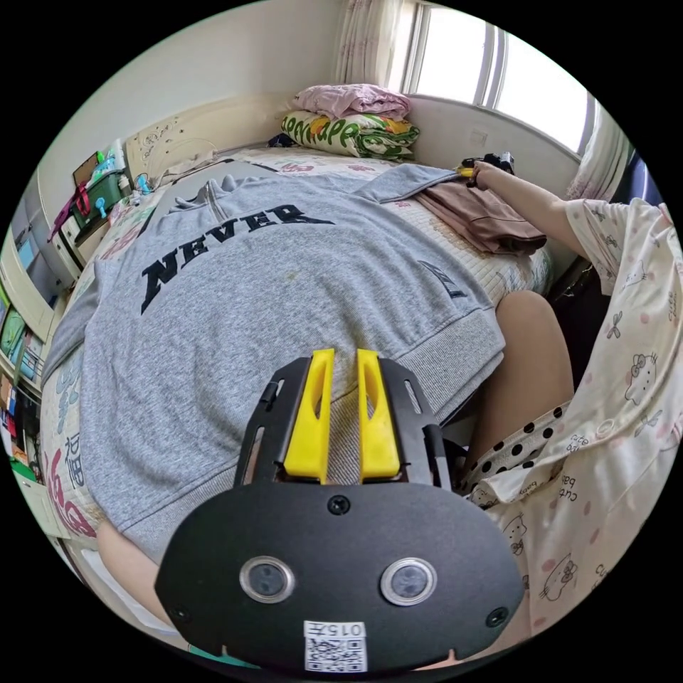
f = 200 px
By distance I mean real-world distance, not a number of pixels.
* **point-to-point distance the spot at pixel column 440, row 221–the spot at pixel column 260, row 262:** 54.4 cm.
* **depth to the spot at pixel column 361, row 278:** 29.8 cm.
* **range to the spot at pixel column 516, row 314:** 30.7 cm.
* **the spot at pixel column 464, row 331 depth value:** 26.5 cm.
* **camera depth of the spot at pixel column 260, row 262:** 30.9 cm.
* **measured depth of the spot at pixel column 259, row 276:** 29.4 cm.
